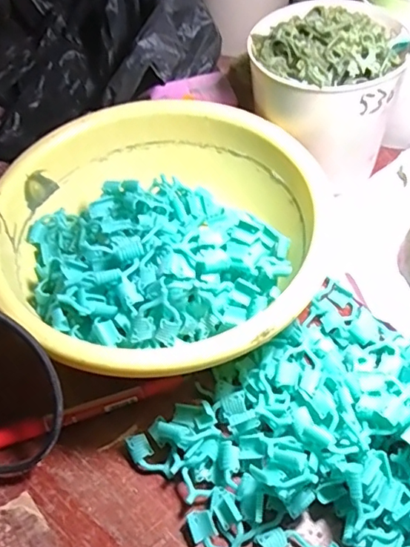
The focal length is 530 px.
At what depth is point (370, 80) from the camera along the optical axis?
0.356 m

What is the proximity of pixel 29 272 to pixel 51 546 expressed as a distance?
0.592ft

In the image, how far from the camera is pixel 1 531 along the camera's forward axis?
30.4cm

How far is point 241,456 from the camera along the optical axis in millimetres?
311

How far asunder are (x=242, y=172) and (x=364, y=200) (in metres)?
0.106

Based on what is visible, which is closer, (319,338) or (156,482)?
(156,482)

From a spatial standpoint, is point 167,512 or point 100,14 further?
point 100,14

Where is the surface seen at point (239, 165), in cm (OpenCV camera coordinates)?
(2.8, -8.6, 42.6)

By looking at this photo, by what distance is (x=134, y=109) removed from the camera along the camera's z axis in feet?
1.377

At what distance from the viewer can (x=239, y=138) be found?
41.6cm

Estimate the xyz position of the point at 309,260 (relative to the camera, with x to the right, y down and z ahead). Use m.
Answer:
(0.063, -0.008, 0.323)

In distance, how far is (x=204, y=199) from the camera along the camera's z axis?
0.408 m

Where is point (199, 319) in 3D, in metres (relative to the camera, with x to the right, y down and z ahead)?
(-0.003, 0.028, 0.324)

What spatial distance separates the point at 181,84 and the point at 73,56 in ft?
0.399

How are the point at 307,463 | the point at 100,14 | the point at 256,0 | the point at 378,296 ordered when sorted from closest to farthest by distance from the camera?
the point at 307,463, the point at 378,296, the point at 100,14, the point at 256,0

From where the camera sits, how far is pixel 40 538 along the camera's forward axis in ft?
0.987

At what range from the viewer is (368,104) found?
1.208 feet

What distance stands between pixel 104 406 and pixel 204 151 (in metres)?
0.217

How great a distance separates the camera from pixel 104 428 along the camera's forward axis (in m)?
0.340

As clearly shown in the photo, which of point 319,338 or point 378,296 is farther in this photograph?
point 378,296

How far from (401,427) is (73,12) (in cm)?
45.7

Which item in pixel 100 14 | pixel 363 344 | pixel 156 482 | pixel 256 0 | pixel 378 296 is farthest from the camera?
pixel 256 0

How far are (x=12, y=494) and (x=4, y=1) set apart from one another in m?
0.515
